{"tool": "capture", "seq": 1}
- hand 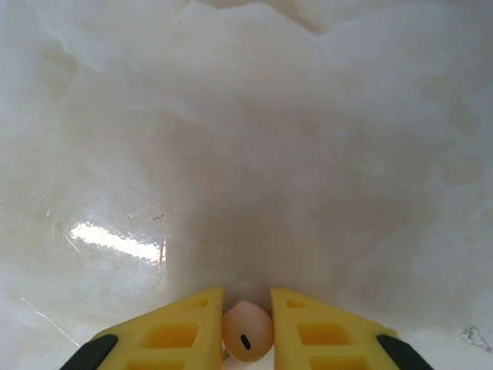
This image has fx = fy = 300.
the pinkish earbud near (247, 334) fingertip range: 9mm
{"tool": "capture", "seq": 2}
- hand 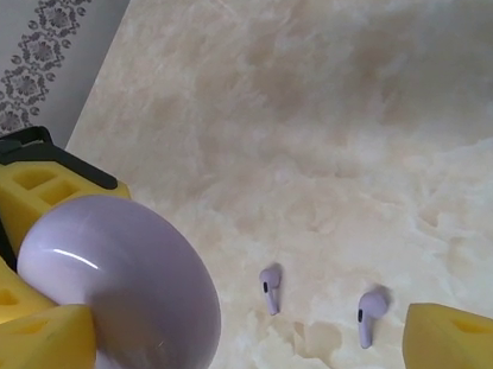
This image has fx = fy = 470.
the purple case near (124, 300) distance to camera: 88mm
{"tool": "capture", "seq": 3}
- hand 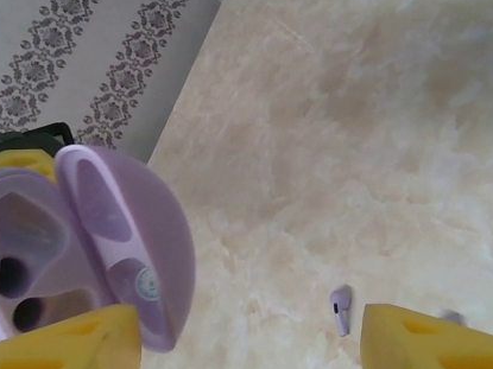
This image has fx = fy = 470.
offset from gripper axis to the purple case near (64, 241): left by 41mm, up by 10mm
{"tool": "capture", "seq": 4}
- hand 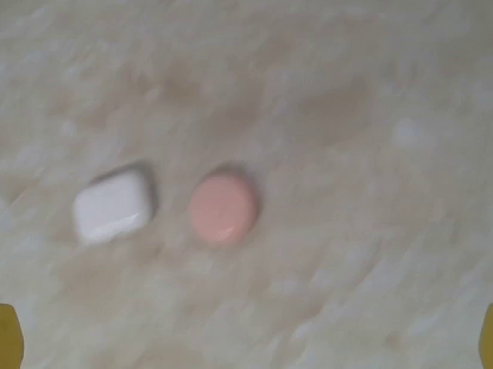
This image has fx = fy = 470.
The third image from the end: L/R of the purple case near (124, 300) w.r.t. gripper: left
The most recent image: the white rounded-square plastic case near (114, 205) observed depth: 337mm
